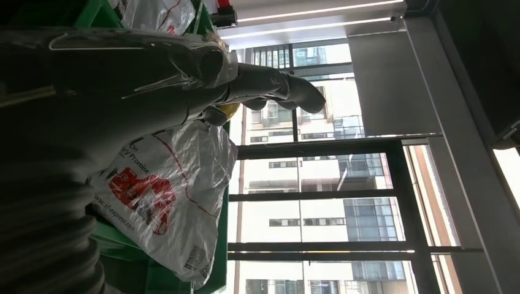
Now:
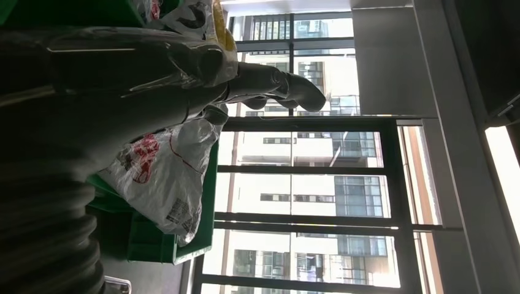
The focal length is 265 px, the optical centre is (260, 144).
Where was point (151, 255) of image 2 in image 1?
out of view
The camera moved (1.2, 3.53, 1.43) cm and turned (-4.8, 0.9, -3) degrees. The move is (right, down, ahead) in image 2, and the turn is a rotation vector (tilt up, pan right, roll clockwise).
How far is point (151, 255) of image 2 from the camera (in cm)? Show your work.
In image 1: out of view, so can't triangulate
Depth ≈ 50.4 cm
